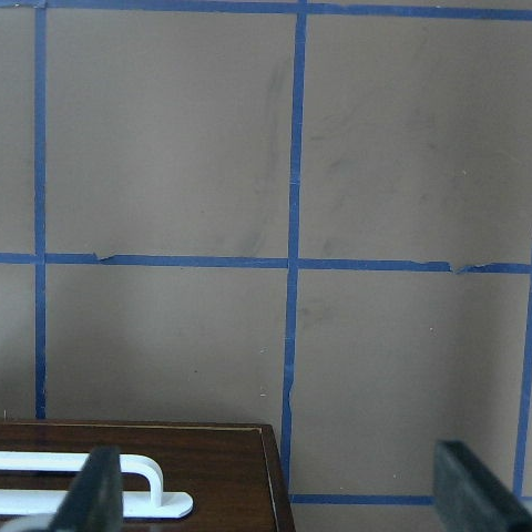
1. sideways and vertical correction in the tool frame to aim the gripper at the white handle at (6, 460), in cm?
16.7 cm to the left, 8.8 cm down.
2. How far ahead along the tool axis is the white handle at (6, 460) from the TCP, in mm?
176 mm.
